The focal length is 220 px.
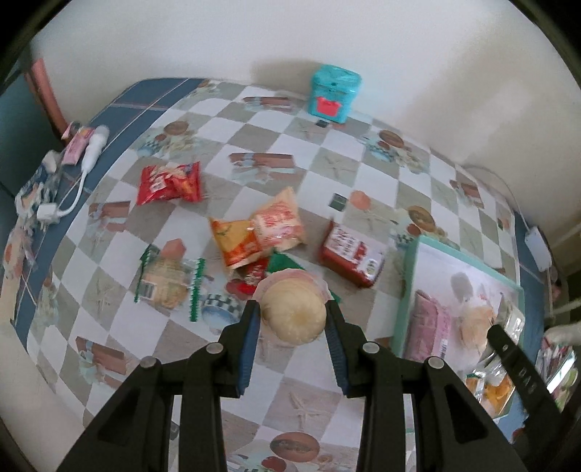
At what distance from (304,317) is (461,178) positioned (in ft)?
1.488

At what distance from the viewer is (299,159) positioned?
0.991 ft

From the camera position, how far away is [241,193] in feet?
0.889

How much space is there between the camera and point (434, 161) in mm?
346

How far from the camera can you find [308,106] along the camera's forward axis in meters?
0.365

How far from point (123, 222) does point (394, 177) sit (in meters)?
0.404

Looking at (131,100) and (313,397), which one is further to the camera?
(131,100)

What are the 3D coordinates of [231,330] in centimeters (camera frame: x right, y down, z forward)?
(-2.4, 3.4, 8.7)

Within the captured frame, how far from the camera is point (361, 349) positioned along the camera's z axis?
0.240 feet

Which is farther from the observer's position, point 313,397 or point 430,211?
point 430,211

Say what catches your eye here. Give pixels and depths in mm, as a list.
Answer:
- worktop (145, 337): 192 mm
- turquoise toy box (333, 93): 289 mm
- green packet (281, 261): 199 mm
- red box-like pack (350, 254): 226 mm
- small red sachet (254, 274): 219 mm
- red chip bag (169, 183): 222 mm

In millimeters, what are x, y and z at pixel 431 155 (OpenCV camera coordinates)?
(284, -188, 351)

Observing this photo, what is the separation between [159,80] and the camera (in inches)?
15.67

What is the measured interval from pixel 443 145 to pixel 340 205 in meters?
0.312

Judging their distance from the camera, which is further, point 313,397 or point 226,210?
point 226,210

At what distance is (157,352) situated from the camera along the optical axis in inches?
7.38

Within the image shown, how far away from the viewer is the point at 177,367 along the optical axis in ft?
0.222

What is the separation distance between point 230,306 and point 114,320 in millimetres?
149
